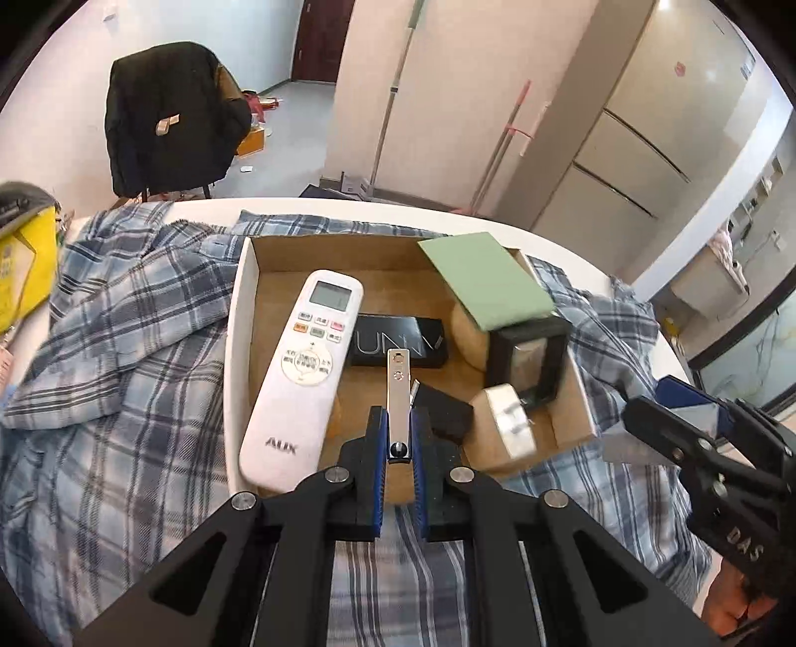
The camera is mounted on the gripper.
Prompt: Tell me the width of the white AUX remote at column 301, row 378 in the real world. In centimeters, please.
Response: 4.1 cm

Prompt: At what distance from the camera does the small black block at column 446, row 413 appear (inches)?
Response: 7.0 in

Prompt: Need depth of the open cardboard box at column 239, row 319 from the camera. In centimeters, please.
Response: 17.0 cm

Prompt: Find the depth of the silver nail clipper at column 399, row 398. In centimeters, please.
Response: 12.9 cm

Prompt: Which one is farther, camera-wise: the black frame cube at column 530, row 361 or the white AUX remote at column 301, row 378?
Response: the black frame cube

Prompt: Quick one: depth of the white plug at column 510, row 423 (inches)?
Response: 6.5 in

